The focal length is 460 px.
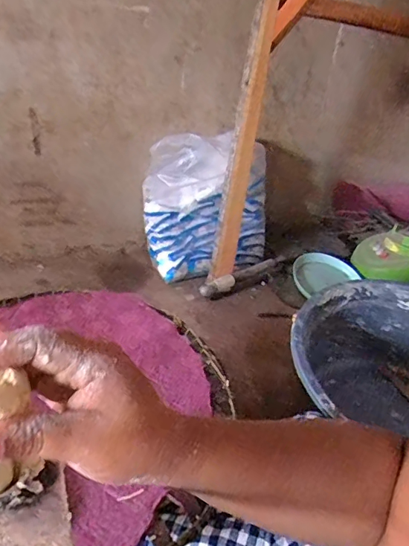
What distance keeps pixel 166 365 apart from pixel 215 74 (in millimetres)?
688

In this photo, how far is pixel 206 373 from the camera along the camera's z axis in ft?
1.88

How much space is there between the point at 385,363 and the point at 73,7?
876 millimetres

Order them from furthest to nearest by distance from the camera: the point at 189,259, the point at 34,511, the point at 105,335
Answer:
the point at 189,259 → the point at 105,335 → the point at 34,511

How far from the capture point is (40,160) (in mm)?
944

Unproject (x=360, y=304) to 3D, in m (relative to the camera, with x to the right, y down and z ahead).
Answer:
(0.286, 0.058, 0.842)

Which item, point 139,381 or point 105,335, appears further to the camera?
point 105,335

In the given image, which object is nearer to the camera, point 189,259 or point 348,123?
point 189,259

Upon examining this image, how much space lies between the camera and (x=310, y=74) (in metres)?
1.16

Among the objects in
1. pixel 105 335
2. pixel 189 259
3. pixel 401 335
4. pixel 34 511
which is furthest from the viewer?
pixel 189 259

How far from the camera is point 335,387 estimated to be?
870mm

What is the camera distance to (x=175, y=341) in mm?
613

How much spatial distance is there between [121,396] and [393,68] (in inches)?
40.24

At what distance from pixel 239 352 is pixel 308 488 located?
0.65m

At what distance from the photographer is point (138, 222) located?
1120mm

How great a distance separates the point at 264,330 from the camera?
99.3 cm

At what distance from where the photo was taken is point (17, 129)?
89.8 centimetres

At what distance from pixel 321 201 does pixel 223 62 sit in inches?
16.74

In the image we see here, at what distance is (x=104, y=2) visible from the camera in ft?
2.66

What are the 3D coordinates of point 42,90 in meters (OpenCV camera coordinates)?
(-0.318, -0.357, 0.875)

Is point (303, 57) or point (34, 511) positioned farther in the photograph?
point (303, 57)

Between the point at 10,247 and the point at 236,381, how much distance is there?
0.57m

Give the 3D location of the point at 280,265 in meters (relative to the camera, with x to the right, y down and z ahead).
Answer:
(0.185, -0.019, 1.106)
